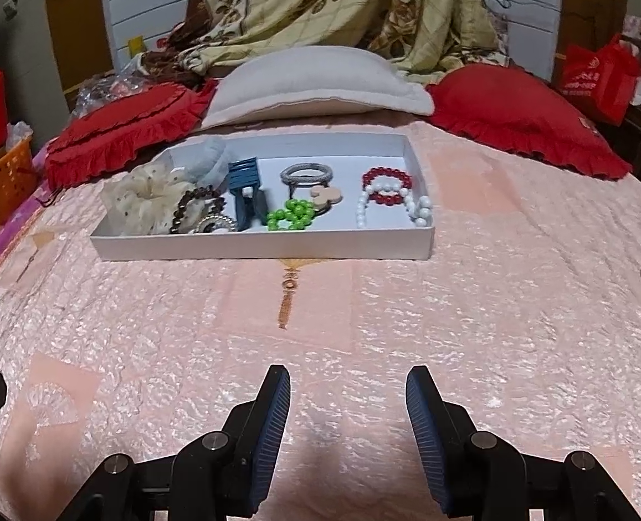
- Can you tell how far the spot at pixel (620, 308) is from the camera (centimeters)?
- Roughly 21.5 centimeters.
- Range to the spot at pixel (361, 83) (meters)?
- I'd estimate 0.487 meters.
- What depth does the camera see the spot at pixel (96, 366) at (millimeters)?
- 219 millimeters, roughly.
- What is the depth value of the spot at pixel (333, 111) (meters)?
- About 0.532 meters from the camera.
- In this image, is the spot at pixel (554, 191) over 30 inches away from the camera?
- No.
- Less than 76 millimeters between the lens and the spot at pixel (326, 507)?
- No.
